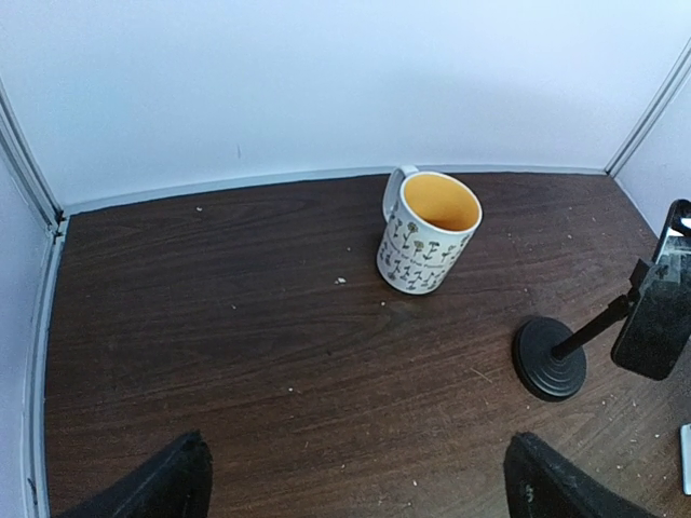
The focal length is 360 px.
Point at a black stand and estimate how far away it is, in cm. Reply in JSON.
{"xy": [547, 353], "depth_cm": 39.1}
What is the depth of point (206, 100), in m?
0.396
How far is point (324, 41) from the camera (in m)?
0.380
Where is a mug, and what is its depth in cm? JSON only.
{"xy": [418, 250], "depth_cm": 36.0}
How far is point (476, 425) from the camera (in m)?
0.347
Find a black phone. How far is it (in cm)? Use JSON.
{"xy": [653, 335], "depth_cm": 22.7}
